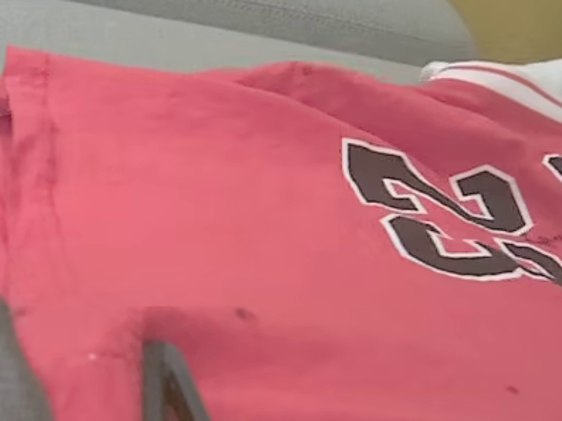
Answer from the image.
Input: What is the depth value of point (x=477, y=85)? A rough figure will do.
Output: Around 40cm.
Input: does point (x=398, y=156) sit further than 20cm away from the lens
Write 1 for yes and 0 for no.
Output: 1
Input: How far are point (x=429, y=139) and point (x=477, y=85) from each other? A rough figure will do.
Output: It comes to 9cm.
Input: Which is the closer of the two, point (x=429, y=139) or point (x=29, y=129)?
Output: Pretty sure it's point (x=29, y=129).
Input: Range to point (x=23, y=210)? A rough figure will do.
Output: I'd say 21cm.
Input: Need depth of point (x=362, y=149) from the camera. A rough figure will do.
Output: It's 32cm away.
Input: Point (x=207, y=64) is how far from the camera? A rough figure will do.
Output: It's roughly 39cm from the lens.
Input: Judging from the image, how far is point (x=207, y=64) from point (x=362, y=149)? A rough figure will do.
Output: My estimate is 12cm.
